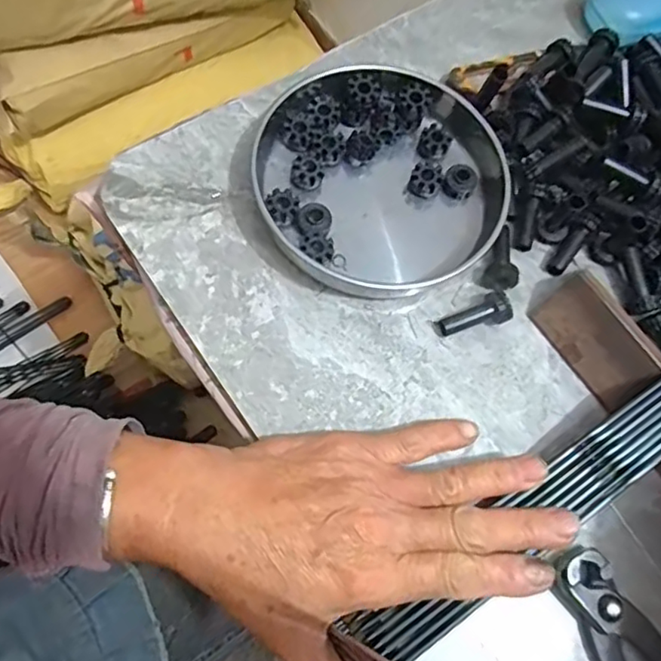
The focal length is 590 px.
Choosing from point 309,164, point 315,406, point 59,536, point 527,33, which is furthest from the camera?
point 527,33

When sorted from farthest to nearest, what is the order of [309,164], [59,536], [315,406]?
[309,164] > [315,406] > [59,536]

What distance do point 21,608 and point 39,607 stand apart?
0.013 meters

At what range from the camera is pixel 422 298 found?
0.328 metres

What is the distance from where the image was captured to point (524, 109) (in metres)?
0.364

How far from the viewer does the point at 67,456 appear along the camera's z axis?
0.244 meters

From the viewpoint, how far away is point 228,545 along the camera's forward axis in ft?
0.810

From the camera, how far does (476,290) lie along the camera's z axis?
333 millimetres

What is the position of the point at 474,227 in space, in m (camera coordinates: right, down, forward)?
(0.085, -0.061, 0.348)

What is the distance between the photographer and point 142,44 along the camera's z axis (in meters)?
0.985

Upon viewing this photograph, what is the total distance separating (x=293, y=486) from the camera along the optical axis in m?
0.262

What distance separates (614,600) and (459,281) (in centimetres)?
17.4

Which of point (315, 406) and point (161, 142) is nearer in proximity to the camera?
point (315, 406)

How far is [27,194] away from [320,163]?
1000 millimetres

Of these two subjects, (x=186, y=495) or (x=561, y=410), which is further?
(x=561, y=410)

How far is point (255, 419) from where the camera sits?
300 mm

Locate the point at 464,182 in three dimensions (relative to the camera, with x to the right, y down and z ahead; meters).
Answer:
(0.078, -0.087, 0.345)

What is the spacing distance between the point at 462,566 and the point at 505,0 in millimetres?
375

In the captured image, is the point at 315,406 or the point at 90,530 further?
the point at 315,406

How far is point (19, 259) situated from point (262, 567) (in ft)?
3.586

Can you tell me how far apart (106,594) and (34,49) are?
845 millimetres

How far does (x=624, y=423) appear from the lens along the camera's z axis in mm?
290

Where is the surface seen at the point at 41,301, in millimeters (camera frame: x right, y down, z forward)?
(-554, -56, 1133)
